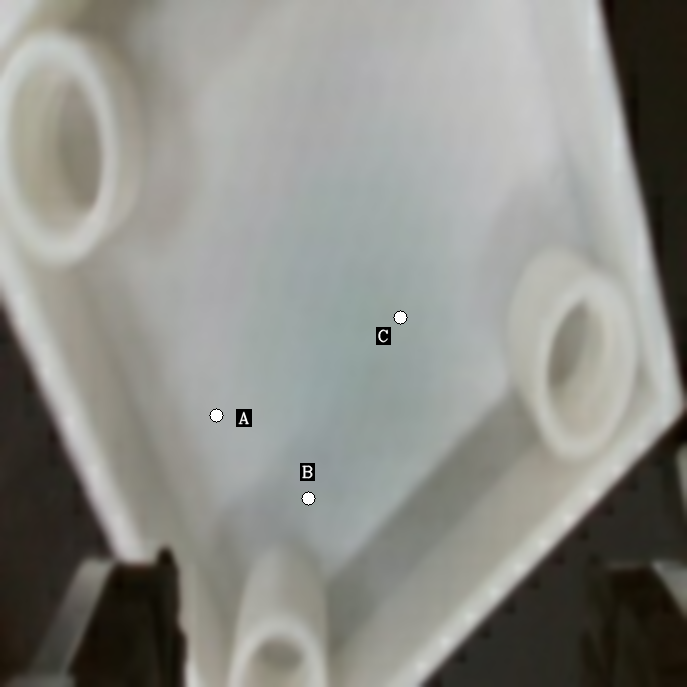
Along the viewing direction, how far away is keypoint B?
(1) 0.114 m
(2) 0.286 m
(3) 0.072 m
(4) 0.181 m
(4) 0.181 m
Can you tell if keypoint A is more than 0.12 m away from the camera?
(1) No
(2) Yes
(2) Yes
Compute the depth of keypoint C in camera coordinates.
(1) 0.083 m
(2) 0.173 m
(2) 0.173 m
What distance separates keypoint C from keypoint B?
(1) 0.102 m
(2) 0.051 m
(2) 0.051 m
